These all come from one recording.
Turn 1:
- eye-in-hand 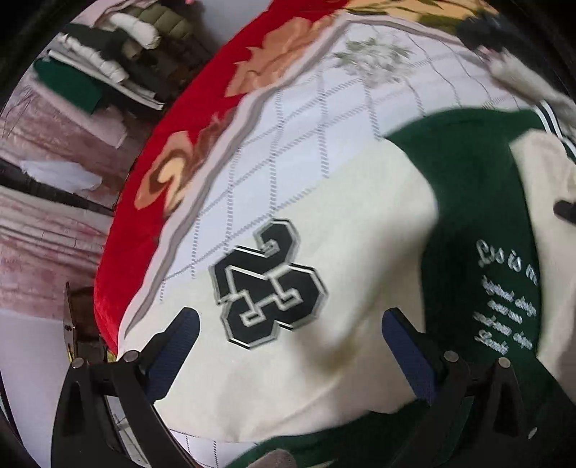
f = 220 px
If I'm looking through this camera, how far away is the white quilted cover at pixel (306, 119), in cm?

~20.6 centimetres

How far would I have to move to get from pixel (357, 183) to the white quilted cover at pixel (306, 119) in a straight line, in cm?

~10.2 centimetres

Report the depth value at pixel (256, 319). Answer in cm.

~17.8 centimetres

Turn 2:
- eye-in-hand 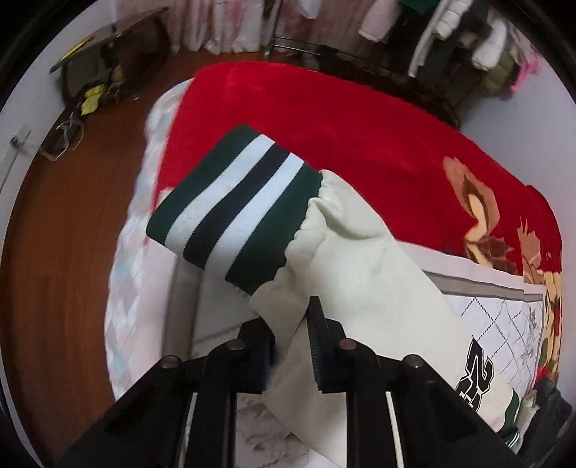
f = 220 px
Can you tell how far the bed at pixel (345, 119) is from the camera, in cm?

~16.0 centimetres

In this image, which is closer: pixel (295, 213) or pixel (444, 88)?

pixel (295, 213)

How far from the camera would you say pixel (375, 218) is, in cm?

~12.5 centimetres

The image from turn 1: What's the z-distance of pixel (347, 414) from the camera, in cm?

~12.3 centimetres

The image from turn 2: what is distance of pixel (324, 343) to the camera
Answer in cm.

~7.4 centimetres

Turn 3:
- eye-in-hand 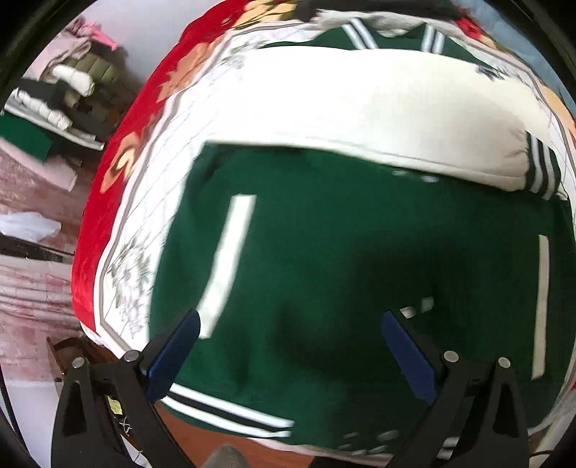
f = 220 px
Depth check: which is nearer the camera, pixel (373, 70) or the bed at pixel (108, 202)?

pixel (373, 70)

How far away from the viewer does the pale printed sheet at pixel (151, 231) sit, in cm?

~27.4 centimetres

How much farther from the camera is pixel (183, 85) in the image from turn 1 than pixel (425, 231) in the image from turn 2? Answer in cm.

93.7 centimetres

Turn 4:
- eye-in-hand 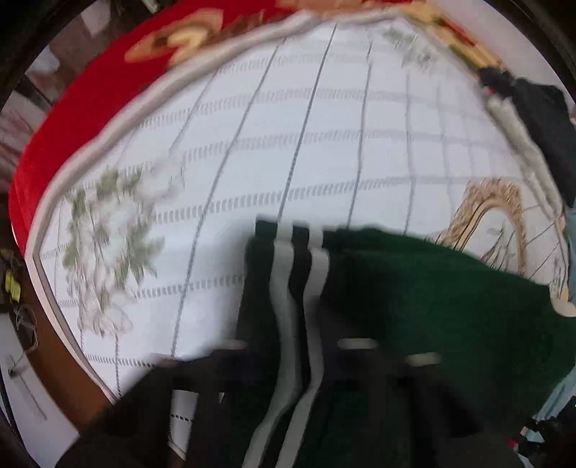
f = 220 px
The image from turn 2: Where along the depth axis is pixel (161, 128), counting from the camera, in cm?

~13.6 centimetres

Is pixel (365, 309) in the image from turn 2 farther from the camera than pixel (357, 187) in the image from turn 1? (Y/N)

N

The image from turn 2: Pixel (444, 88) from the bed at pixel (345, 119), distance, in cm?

~158.2 centimetres

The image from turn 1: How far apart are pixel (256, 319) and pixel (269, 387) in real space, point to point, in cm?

~6.1 centimetres

